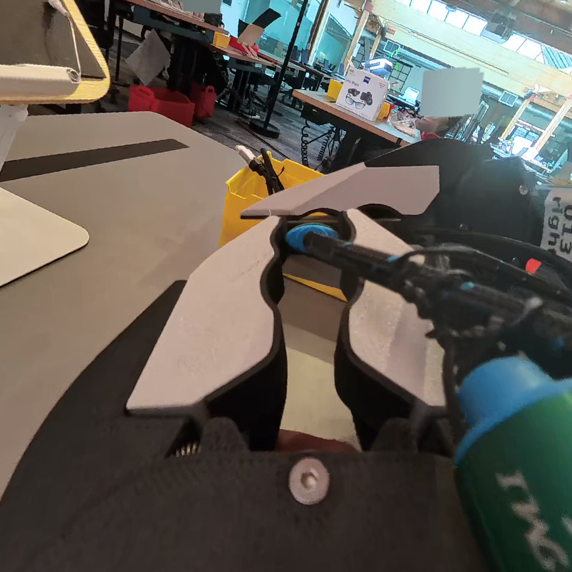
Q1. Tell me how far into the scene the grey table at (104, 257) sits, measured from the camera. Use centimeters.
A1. 40.2 centimeters

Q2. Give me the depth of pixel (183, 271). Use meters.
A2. 0.428 meters

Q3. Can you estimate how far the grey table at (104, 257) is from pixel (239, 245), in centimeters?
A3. 35.2 centimeters

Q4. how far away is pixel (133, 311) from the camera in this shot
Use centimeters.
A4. 35.8 centimeters

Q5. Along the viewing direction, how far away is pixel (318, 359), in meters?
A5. 0.389 meters

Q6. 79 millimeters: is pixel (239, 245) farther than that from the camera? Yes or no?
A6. Yes

